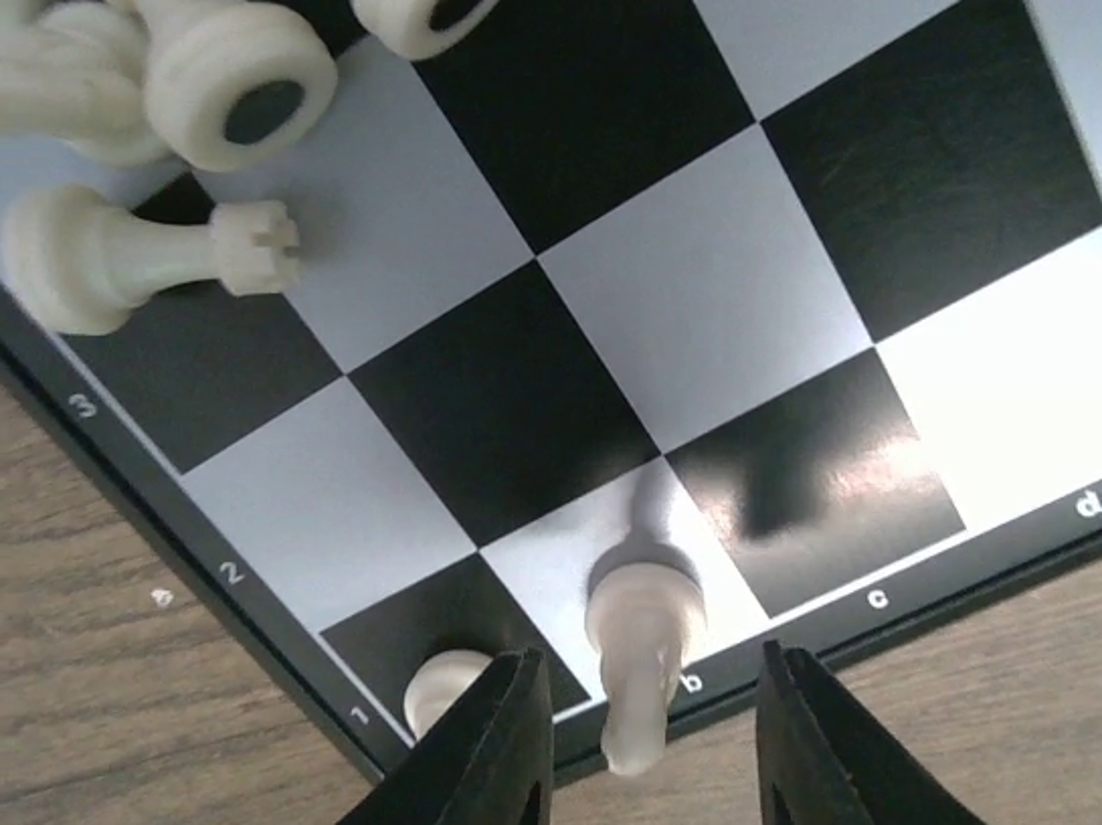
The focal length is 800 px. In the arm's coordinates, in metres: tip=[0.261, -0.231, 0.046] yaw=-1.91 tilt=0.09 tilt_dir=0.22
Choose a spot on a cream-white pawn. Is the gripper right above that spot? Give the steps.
Cream-white pawn: at (646, 621)
Spot straight below the gripper: (658, 662)
Offset right in the picture ~ -0.001 m
Offset up in the picture ~ 0.001 m
Picture right, in the arm's axes = (cos(yaw), sin(yaw)) = (cos(-1.91), sin(-1.91)) = (-0.333, -0.943)
Picture up, in the arm's axes = (-sin(yaw), cos(yaw)) = (0.943, -0.333)
Move = offset right * picture right + offset up * picture up = -0.001 * (-0.333, -0.943) + 0.001 * (0.943, -0.333) = (0.001, 0.001) m
Target = tip + move = (0.261, -0.231) + (0.001, 0.001) = (0.262, -0.230) m
Distance to move = sqrt(0.001**2 + 0.001**2) = 0.001 m
Lined up (within 0.02 m)? 0.001 < 0.02, so yes
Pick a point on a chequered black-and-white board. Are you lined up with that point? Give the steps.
Chequered black-and-white board: at (856, 237)
Spot straight below the gripper: (658, 662)
Offset right in the picture ~ 0.024 m
Offset up in the picture ~ 0.051 m
Picture right, in the arm's axes = (cos(yaw), sin(yaw)) = (cos(-1.91), sin(-1.91)) = (-0.333, -0.943)
Picture up, in the arm's axes = (-sin(yaw), cos(yaw)) = (0.943, -0.333)
Move = offset right * picture right + offset up * picture up = 0.024 * (-0.333, -0.943) + 0.051 * (0.943, -0.333) = (0.040, -0.040) m
Target = tip + move = (0.261, -0.231) + (0.040, -0.040) = (0.301, -0.271) m
Distance to move = sqrt(0.040**2 + (-0.040)**2) = 0.057 m
Lined up (within 0.02 m)? 0.057 >= 0.02, so no
